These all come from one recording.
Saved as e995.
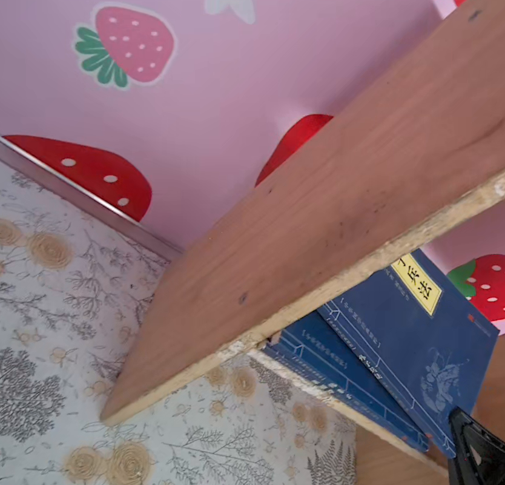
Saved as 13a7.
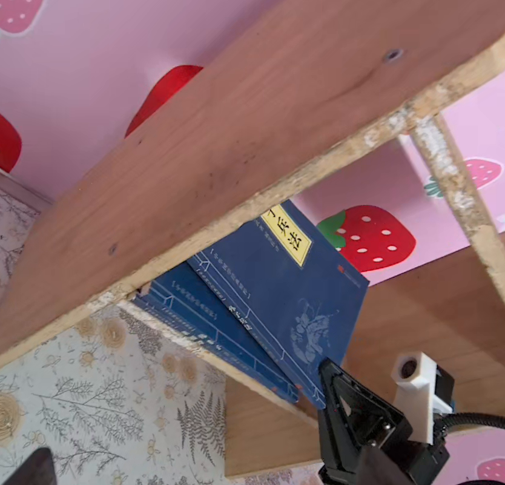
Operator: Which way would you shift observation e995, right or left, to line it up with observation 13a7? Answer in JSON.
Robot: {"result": "left"}
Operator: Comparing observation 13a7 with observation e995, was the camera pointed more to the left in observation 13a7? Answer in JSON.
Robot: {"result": "no"}
